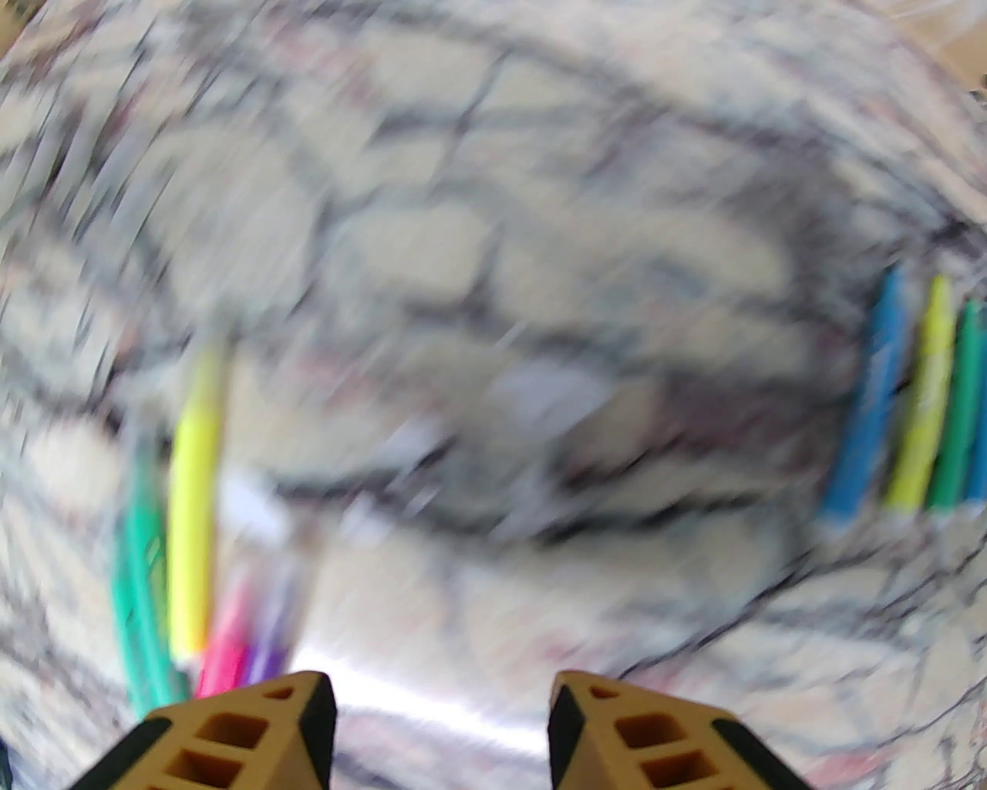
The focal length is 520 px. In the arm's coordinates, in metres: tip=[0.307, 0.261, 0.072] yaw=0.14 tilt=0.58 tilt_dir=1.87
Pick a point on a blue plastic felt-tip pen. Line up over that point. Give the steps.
Blue plastic felt-tip pen: at (854, 467)
Going straight down, the gripper lands at: (475, 569)
Gap right in the picture ≈ 0.141 m
Gap up in the picture ≈ 0.028 m
Picture right, in the arm's axes = (cos(yaw), sin(yaw)) = (cos(0.14), sin(0.14)) = (0.990, 0.140)
Picture up, in the arm's axes = (-sin(yaw), cos(yaw)) = (-0.140, 0.990)
Move = gap right × picture right + gap up × picture up = 0.141 × (0.990, 0.140) + 0.028 × (-0.140, 0.990) = (0.136, 0.047) m
Target = tip + move = (0.307, 0.261) + (0.136, 0.047) = (0.443, 0.308) m
Length of the move = √(0.136² + 0.047²) = 0.144 m
Lined up before the move (within 0.02 m)? 0.144 ≥ 0.02, so no
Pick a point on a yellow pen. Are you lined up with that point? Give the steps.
Yellow pen: at (200, 423)
Going straight down, the gripper lands at: (475, 569)
Gap right in the picture ≈ -0.097 m
Gap up in the picture ≈ 0.048 m
Picture right, in the arm's axes = (cos(yaw), sin(yaw)) = (cos(0.14), sin(0.14)) = (0.990, 0.140)
Picture up, in the arm's axes = (-sin(yaw), cos(yaw)) = (-0.140, 0.990)
Move = gap right × picture right + gap up × picture up = -0.097 × (0.990, 0.140) + 0.048 × (-0.140, 0.990) = (-0.103, 0.034) m
Target = tip + move = (0.307, 0.261) + (-0.103, 0.034) = (0.204, 0.295) m
Length of the move = √((-0.103)² + 0.034²) = 0.108 m
Lined up (within 0.02 m)? 0.108 ≥ 0.02, so no
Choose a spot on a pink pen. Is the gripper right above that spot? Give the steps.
Pink pen: at (224, 660)
Going straight down, the gripper lands at: (475, 569)
Gap right in the picture ≈ -0.089 m
Gap up in the picture ≈ -0.039 m
Picture right, in the arm's axes = (cos(yaw), sin(yaw)) = (cos(0.14), sin(0.14)) = (0.990, 0.140)
Picture up, in the arm's axes = (-sin(yaw), cos(yaw)) = (-0.140, 0.990)
Move = gap right × picture right + gap up × picture up = -0.089 × (0.990, 0.140) + (-0.039) × (-0.140, 0.990) = (-0.083, -0.051) m
Target = tip + move = (0.307, 0.261) + (-0.083, -0.051) = (0.224, 0.210) m
Length of the move = √((-0.083)² + (-0.051)²) = 0.097 m
Lined up (within 0.02 m)? 0.097 ≥ 0.02, so no
